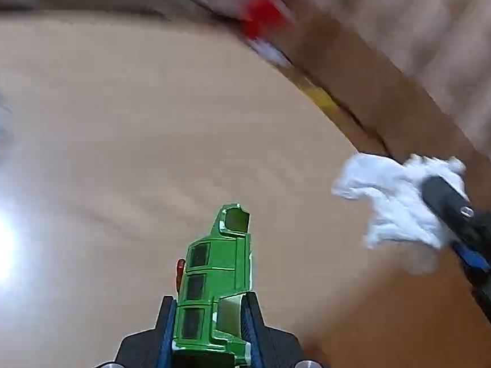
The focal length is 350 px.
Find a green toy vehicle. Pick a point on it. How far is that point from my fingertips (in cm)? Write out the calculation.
Where the fingertips would meet: pixel (204, 310), depth ≈ 13.1 cm
Green toy vehicle: pixel (211, 356), depth ≈ 9.6 cm
Forward = object depth − fingertip depth = 9.6 − 13.1 = -3.5 cm
Right of the fingertips ≈ 0.2 cm
Down from the fingertips ≈ 0.5 cm
Total distance = √(forward² + right² + down²) = √((-3.5)² + 0.2² + 0.5²) = 3.5 cm
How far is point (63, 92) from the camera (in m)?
0.329
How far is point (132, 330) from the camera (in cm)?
20.8
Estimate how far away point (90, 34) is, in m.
0.431
